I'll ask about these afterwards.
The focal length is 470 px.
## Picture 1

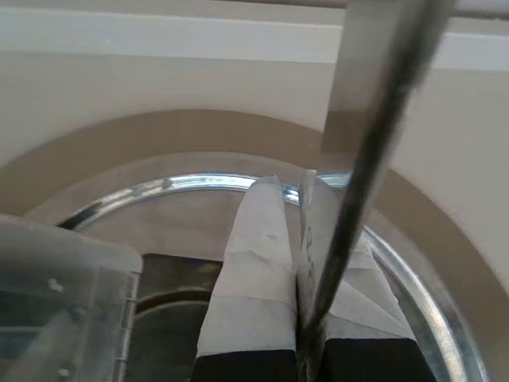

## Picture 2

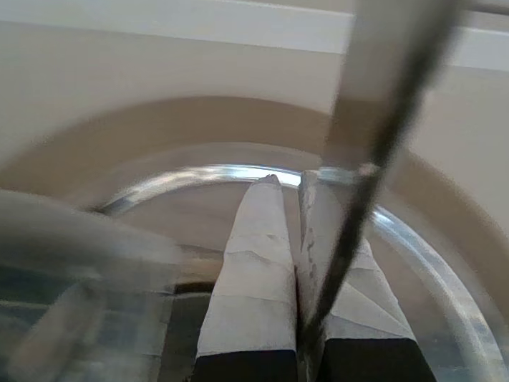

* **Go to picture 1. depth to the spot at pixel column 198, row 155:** 221 mm
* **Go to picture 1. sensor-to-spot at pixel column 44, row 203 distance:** 194 mm
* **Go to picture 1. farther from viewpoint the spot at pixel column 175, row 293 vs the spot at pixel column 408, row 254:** the spot at pixel column 408, row 254
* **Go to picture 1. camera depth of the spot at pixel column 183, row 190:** 212 mm
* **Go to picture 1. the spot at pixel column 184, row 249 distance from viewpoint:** 197 mm
